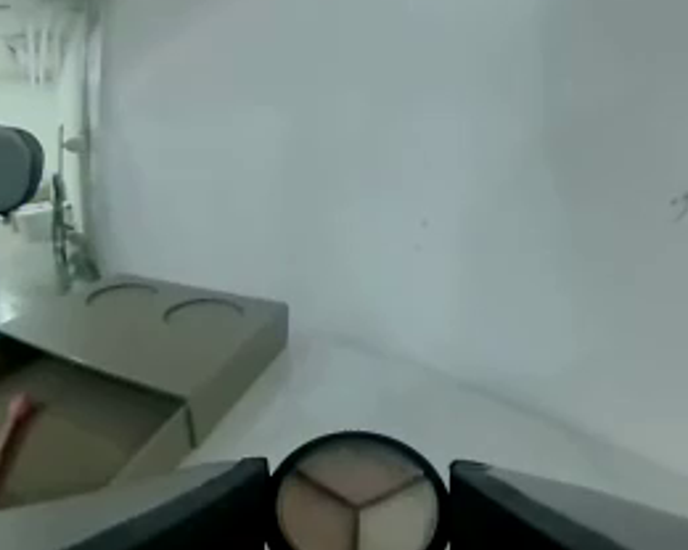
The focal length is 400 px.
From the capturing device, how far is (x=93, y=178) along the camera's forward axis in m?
2.408

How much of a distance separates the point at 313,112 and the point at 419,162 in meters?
0.207

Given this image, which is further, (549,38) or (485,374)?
(485,374)

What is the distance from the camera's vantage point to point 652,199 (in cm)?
24.8

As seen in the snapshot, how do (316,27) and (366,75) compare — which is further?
(316,27)

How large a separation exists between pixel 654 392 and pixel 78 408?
18.40 inches

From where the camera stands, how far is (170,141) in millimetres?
1037

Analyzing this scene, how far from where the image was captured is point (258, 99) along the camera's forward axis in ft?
2.132

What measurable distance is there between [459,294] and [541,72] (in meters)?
0.227

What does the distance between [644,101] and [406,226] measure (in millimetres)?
266

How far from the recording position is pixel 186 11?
875 millimetres

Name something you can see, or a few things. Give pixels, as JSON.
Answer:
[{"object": "round compact", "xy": [355, 522]}]

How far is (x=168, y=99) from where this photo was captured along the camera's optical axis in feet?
3.359

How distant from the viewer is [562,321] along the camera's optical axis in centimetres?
31.9

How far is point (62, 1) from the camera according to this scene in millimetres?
2593

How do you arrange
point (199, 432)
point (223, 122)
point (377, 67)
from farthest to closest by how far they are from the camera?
1. point (223, 122)
2. point (377, 67)
3. point (199, 432)

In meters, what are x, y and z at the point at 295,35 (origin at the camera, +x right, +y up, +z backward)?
(-0.077, 0.366, -0.547)

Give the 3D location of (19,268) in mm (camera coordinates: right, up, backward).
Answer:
(-2444, 28, -2534)
